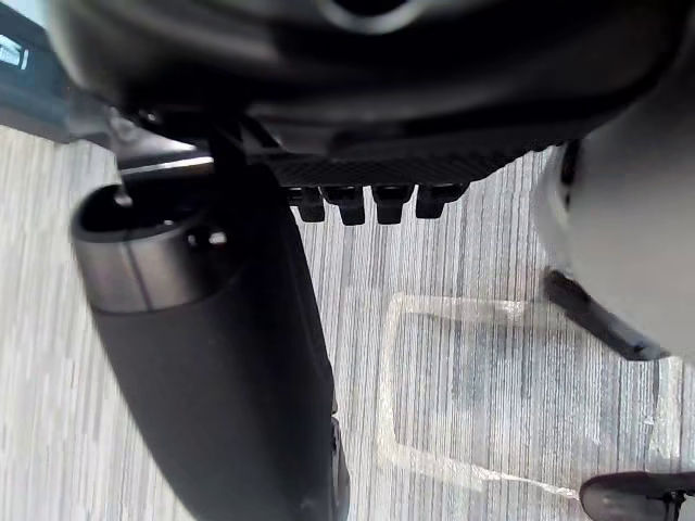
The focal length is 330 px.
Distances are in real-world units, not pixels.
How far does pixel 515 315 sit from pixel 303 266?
54.5 centimetres

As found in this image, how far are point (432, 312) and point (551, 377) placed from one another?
0.204 m

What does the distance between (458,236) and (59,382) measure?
132.2 centimetres

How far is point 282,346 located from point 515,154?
0.186 feet

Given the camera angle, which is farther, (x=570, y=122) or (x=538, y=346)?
(x=538, y=346)

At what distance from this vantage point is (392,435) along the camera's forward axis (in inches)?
23.53

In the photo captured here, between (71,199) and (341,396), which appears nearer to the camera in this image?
(341,396)

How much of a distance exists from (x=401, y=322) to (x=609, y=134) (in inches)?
21.25

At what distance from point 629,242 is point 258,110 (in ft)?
0.334

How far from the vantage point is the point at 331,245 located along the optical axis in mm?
683

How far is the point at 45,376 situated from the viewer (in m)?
1.095

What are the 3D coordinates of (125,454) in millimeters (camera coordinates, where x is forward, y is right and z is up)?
(866, -618, -507)

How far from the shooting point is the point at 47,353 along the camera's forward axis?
1.103 metres

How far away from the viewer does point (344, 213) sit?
140mm

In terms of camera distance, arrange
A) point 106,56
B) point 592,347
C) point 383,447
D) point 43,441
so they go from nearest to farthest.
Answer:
point 106,56 < point 592,347 < point 383,447 < point 43,441

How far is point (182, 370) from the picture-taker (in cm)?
4.4

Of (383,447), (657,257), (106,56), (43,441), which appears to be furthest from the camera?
(43,441)

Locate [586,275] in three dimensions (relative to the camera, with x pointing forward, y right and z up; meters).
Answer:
(0.112, 0.079, -0.003)

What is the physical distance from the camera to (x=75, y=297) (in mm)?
1062

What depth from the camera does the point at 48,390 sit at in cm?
107.4

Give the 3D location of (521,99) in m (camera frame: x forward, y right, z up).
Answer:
(0.046, 0.024, 0.024)

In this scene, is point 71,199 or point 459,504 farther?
point 71,199

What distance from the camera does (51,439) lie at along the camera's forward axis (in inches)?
40.75
